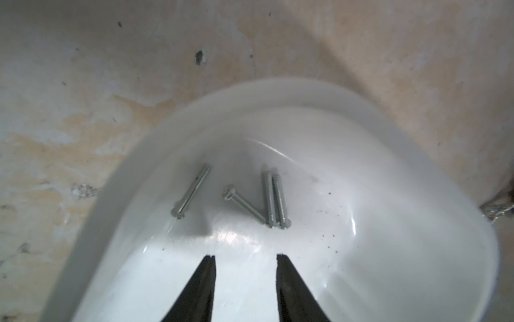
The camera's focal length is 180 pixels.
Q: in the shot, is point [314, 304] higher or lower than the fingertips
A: Lower.
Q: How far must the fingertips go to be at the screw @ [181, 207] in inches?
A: Approximately 1.9 inches.
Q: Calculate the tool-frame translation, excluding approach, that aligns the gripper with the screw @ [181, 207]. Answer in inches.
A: 1.5 inches to the left; 0.8 inches up.
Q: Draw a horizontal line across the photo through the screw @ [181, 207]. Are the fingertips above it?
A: No.
